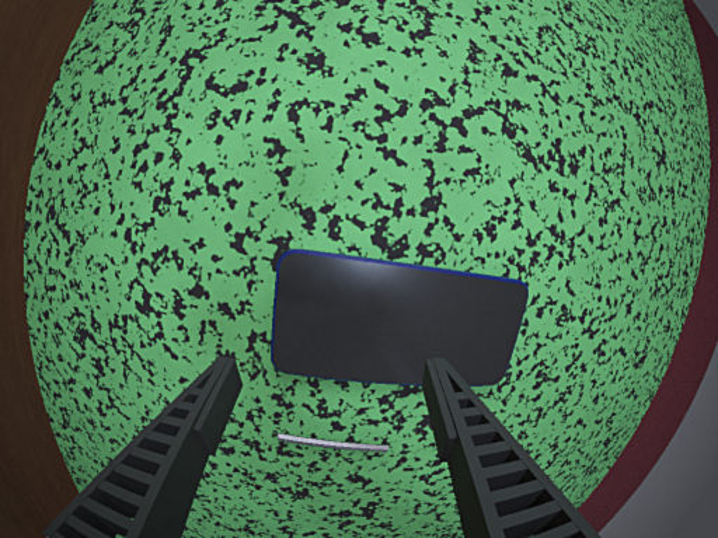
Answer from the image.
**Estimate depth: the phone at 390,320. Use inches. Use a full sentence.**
The camera depth at the phone at 390,320 is 6.6 in.

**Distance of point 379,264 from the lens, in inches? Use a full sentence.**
Seen from the camera, point 379,264 lies at a depth of 6.4 in.

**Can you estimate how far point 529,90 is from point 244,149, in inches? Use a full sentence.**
The real-world distance between point 244,149 and point 529,90 is approximately 7.4 in.

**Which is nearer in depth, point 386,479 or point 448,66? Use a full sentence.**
Between point 386,479 and point 448,66, the one that comes first in depth is point 448,66.

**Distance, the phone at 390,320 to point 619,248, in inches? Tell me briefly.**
Straight-line distance, the phone at 390,320 to point 619,248: 8.0 in.

